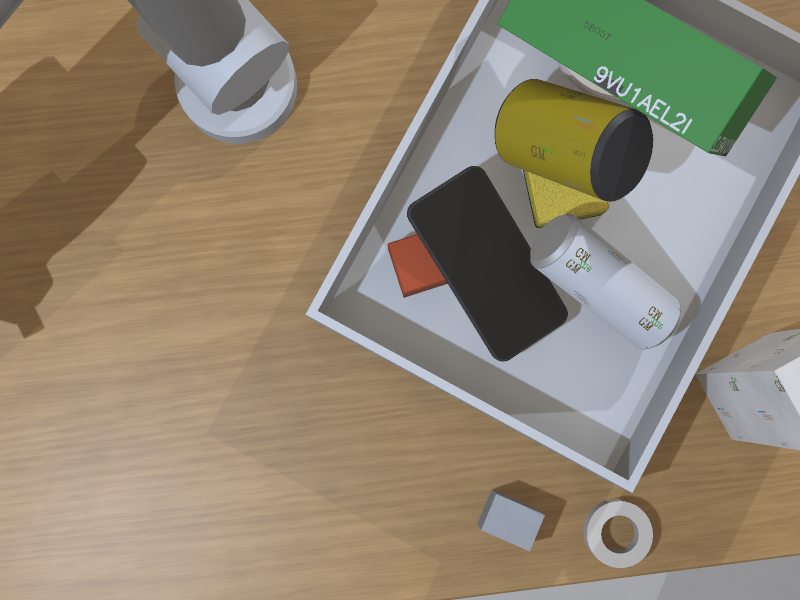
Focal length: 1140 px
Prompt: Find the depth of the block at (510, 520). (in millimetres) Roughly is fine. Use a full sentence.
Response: The z-distance from the camera to the block at (510, 520) is 947mm.

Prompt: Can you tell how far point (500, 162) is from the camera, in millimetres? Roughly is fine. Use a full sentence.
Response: Relative to the camera, point (500, 162) sits at a depth of 1012mm.

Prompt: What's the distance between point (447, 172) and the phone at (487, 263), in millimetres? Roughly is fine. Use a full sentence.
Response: Between point (447, 172) and the phone at (487, 263), the distance is 104mm.

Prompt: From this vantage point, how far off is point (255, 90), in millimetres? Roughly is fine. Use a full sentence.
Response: Looking through the camera, point (255, 90) is about 907mm away.

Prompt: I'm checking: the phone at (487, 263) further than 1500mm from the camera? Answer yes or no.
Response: no

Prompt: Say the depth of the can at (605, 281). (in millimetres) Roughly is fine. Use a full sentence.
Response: The depth of the can at (605, 281) is 922mm.

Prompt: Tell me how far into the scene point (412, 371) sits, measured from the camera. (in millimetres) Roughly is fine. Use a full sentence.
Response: The camera sees point (412, 371) at a depth of 926mm.

